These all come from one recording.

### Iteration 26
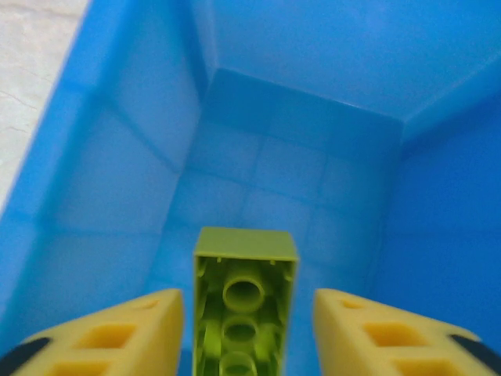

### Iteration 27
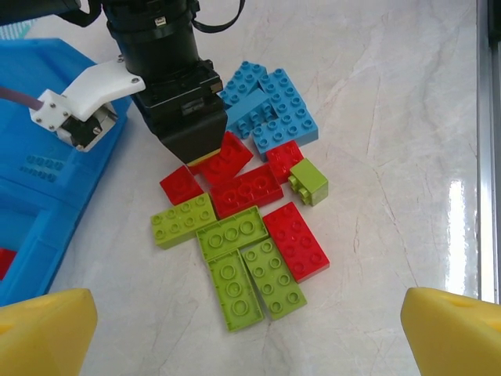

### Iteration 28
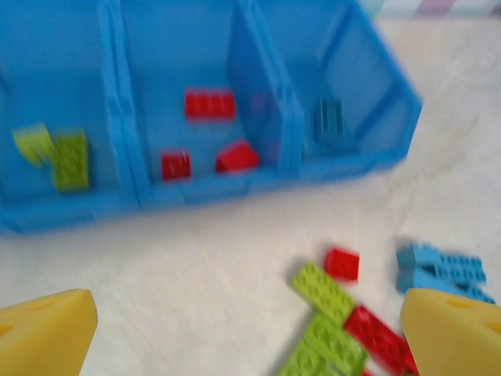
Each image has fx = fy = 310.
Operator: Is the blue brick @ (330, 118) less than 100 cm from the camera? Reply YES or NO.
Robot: YES
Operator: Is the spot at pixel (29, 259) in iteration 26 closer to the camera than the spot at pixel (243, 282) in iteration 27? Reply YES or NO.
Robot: YES
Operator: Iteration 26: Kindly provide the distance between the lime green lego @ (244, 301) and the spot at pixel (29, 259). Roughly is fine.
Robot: 6 cm
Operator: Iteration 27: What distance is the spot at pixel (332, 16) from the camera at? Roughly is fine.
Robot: 40 cm
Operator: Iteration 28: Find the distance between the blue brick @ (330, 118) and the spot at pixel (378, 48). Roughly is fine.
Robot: 10 cm
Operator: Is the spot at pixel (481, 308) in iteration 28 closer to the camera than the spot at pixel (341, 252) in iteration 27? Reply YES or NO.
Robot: YES
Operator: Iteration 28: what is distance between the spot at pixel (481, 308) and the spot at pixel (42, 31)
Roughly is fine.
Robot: 45 cm
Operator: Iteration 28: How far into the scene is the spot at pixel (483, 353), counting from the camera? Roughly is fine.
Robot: 6 cm
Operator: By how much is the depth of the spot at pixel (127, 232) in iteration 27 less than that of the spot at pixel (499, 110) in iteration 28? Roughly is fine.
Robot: 20 cm
